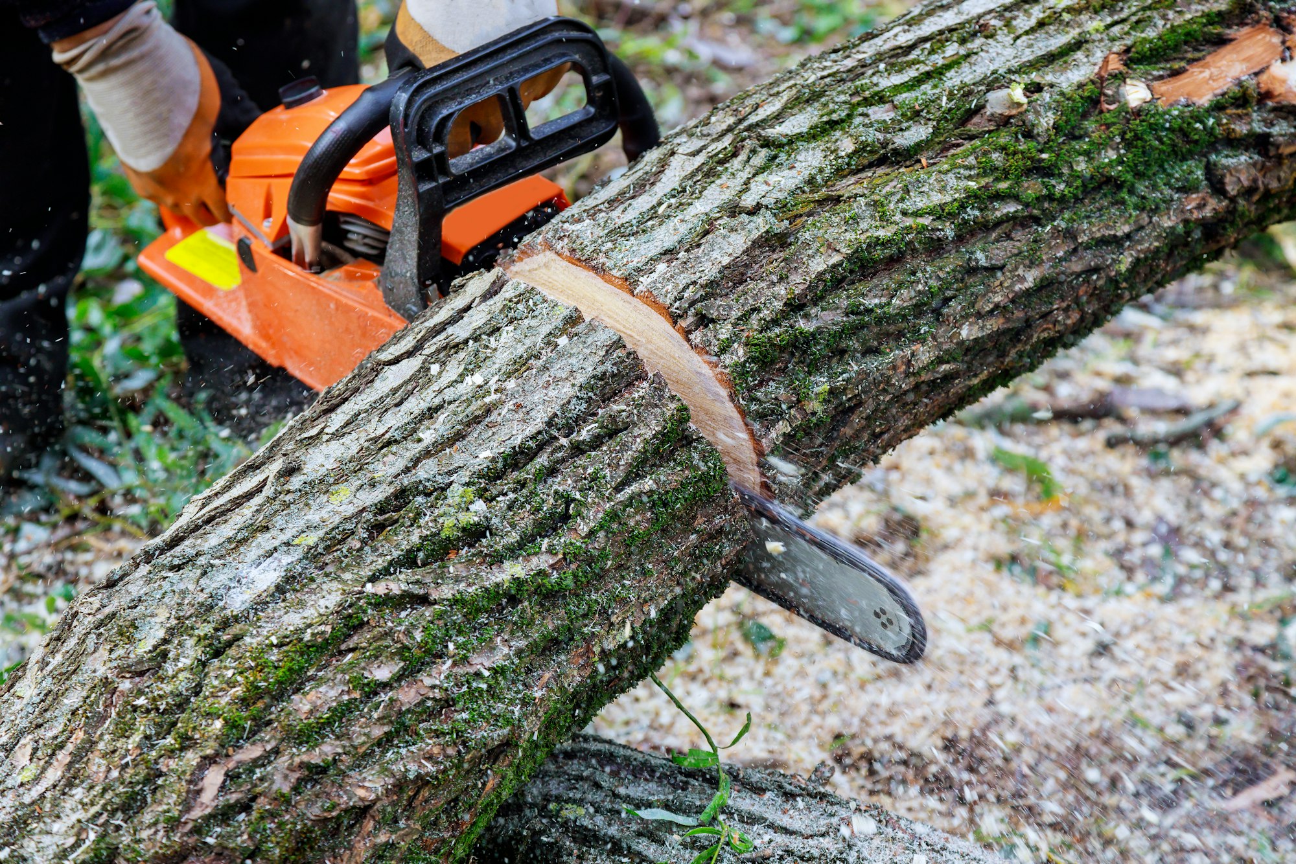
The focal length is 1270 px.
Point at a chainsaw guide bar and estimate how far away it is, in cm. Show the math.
Position in the image: (829, 583)
Edges: (733, 487), (924, 649)
Apparent span = sqrt((924 - 733)^2 + (649 - 487)^2) = 250 px
Physical span: about 17.0 cm
Distance = focal length * physical span / apparent span = 1270 * 17.0 / 250 = 86.4 cm
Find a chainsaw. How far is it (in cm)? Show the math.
Position in the image: (437, 224)
Edges: (262, 114), (923, 625)
Apparent span = sqrt((923 - 262)^2 + (625 - 114)^2) = 835 px
Physical span: about 65.2 cm
Distance = focal length * physical span / apparent span = 1270 * 65.2 / 835 = 99.2 cm
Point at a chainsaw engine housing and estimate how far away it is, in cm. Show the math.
Position in the image: (352, 243)
Edges: (150, 274), (562, 197)
Apparent span = sqrt((562 - 150)^2 + (274 - 197)^2) = 419 px
Physical span: about 34.8 cm
Distance = focal length * physical span / apparent span = 1270 * 34.8 / 419 = 105.5 cm
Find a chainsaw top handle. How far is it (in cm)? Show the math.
Position in the image: (477, 167)
Edges: (293, 234), (619, 61)
Apparent span = sqrt((619 - 293)^2 + (234 - 61)^2) = 369 px
Physical span: about 27.2 cm
Distance = focal length * physical span / apparent span = 1270 * 27.2 / 369 = 93.6 cm
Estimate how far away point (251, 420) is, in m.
1.229
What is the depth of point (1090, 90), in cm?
96.1
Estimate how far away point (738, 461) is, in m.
0.875
